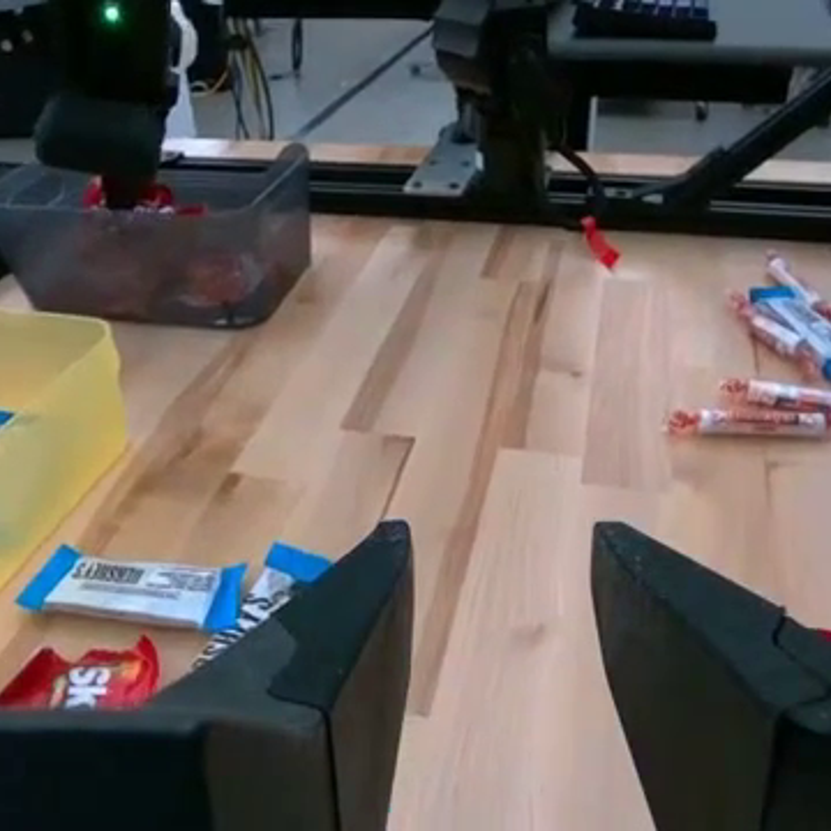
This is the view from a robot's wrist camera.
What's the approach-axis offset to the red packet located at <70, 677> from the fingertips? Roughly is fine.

130 millimeters.

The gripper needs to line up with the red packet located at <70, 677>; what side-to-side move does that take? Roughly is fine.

Left by 146 millimeters.

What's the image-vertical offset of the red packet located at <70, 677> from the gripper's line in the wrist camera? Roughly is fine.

Down by 128 millimeters.

